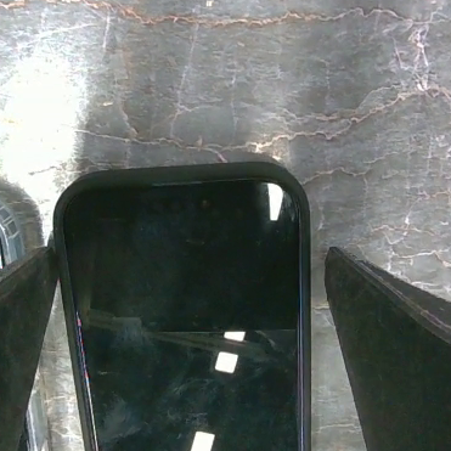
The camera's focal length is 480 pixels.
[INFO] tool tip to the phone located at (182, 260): 0.004 metres.
